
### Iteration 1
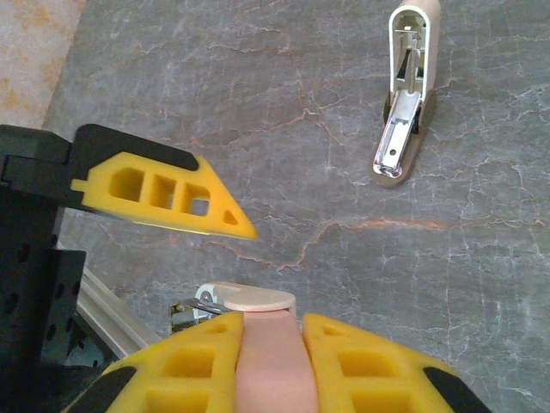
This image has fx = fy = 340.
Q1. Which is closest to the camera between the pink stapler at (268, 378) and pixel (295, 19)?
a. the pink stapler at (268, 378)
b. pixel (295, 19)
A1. a

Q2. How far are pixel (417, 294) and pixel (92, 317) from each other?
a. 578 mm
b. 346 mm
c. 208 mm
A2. b

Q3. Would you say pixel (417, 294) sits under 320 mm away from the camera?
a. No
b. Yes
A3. b

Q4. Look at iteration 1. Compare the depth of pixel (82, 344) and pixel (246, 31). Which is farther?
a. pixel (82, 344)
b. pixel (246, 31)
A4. a


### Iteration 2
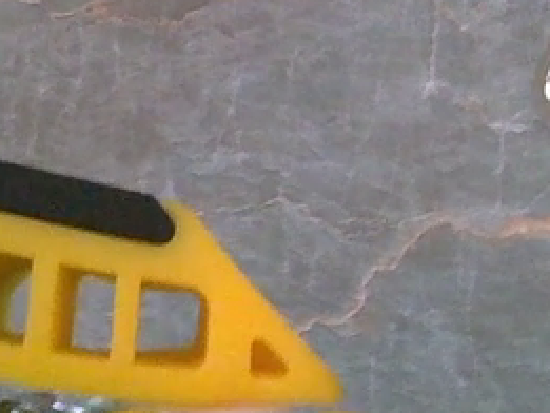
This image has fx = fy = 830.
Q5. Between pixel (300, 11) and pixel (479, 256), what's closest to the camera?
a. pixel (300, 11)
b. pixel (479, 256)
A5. b

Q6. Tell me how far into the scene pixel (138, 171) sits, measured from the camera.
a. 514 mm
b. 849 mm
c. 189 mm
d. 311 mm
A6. d

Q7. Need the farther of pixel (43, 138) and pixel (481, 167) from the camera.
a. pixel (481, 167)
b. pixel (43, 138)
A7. b

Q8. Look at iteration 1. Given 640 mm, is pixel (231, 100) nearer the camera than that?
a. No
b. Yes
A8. b

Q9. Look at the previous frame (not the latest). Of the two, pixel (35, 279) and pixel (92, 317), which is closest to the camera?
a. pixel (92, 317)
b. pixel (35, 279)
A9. b


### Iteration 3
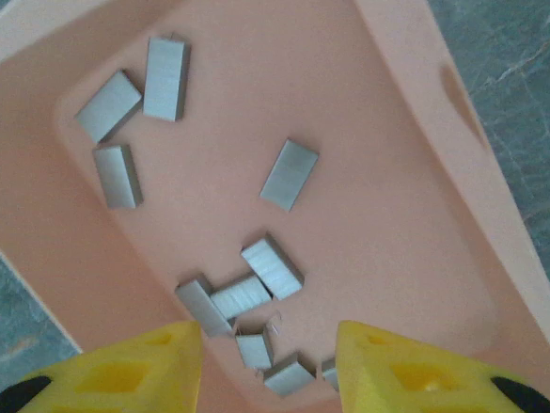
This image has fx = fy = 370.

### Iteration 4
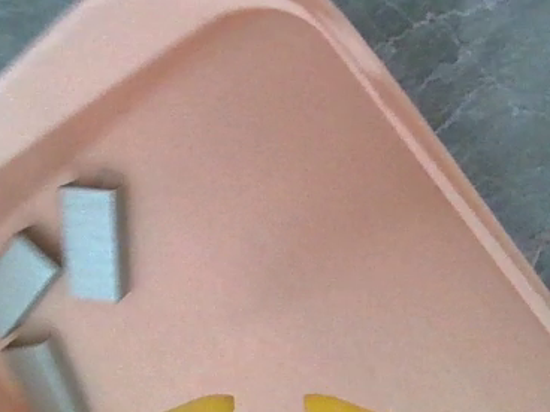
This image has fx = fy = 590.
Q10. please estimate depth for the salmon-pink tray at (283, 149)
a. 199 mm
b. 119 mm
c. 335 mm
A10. b

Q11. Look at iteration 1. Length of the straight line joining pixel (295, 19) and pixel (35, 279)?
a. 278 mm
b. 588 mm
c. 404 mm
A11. a

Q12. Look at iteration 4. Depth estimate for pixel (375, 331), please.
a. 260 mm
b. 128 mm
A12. b

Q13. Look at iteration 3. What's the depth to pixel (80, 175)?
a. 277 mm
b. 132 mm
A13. b

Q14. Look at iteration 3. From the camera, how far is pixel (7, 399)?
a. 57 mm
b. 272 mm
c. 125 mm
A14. a

